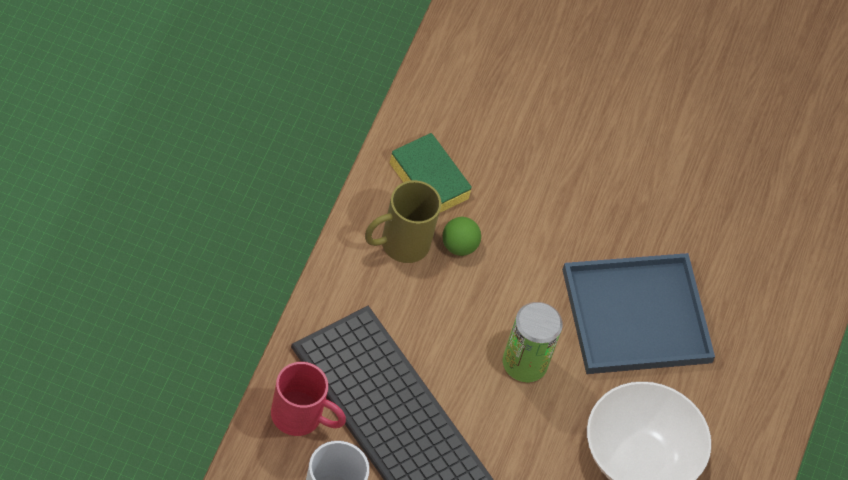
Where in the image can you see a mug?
(302, 400)

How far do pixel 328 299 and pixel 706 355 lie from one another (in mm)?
548

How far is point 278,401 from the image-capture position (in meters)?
3.766

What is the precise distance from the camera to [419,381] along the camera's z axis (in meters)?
3.872

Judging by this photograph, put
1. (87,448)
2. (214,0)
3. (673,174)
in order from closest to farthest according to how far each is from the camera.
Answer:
(673,174), (87,448), (214,0)

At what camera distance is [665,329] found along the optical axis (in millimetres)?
3987

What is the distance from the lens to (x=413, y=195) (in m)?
3.964

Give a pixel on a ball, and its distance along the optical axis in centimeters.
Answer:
[461, 236], 396.5 centimeters

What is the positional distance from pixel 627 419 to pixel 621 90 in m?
0.577

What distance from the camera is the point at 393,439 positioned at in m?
3.814

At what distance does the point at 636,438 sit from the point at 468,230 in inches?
15.17

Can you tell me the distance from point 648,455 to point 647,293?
26.7 cm

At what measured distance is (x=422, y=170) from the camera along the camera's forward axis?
4040 mm

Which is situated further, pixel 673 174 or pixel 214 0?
pixel 214 0

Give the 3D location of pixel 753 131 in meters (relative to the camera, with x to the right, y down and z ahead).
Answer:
(0.502, -0.165, 4.201)

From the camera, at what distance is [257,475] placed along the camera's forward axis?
12.384 feet

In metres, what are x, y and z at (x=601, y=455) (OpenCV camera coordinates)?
(0.248, 0.301, 3.847)

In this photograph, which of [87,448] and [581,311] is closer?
[581,311]

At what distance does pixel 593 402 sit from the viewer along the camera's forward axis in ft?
12.827
